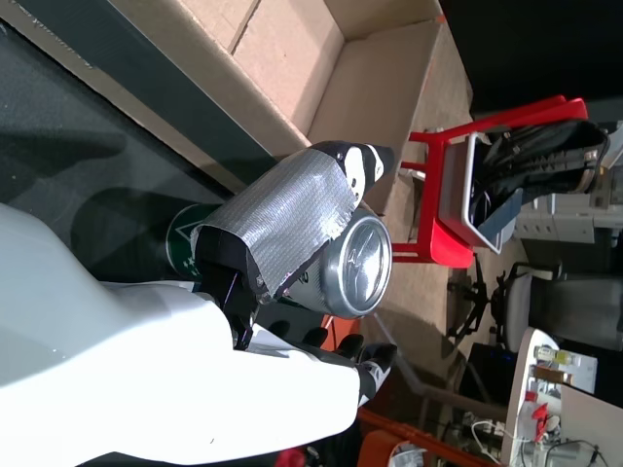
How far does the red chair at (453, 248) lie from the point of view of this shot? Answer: 123.8 centimetres
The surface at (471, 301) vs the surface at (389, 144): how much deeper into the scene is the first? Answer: 233.9 centimetres
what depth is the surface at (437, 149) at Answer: 119.2 centimetres
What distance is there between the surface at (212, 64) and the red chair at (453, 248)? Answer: 120.1 centimetres
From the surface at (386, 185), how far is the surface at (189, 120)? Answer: 14.0 centimetres
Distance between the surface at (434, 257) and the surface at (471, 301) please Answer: 169.9 centimetres
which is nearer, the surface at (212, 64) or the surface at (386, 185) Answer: the surface at (212, 64)
